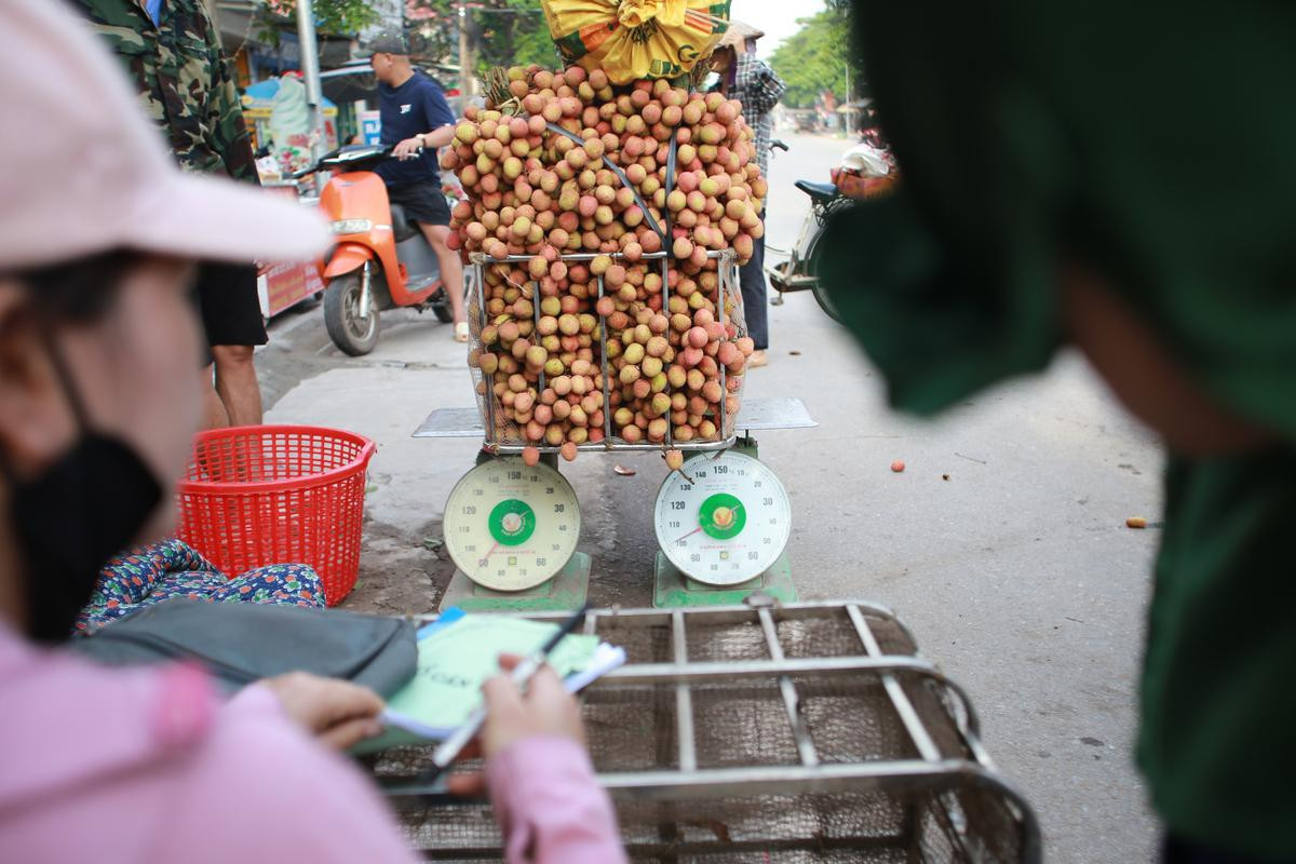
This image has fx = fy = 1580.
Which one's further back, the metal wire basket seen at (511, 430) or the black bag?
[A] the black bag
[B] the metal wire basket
[B]
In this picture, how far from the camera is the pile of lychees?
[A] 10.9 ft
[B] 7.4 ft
[B]
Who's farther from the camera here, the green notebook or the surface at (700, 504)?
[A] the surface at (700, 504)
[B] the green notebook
[A]
